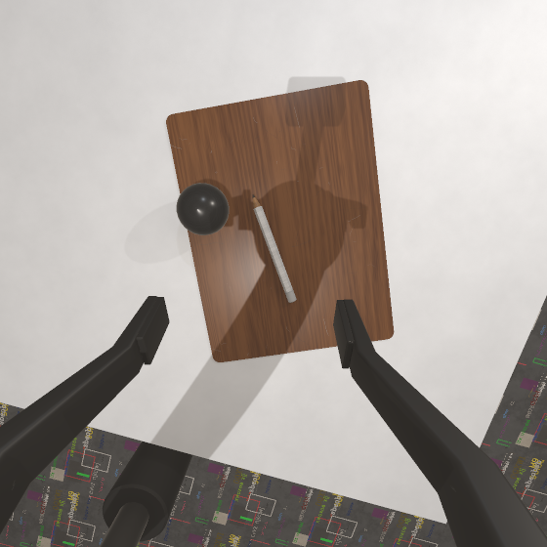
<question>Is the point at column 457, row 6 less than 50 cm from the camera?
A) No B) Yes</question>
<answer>B</answer>
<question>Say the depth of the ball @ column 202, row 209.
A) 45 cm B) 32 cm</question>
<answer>B</answer>
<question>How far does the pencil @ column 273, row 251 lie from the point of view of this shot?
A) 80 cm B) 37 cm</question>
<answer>B</answer>
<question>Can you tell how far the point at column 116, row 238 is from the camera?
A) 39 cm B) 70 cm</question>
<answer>A</answer>
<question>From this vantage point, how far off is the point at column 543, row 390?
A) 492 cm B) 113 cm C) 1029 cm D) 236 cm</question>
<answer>B</answer>
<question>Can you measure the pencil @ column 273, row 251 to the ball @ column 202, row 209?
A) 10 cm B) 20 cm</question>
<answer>A</answer>
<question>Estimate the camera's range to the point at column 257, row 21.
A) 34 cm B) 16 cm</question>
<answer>A</answer>
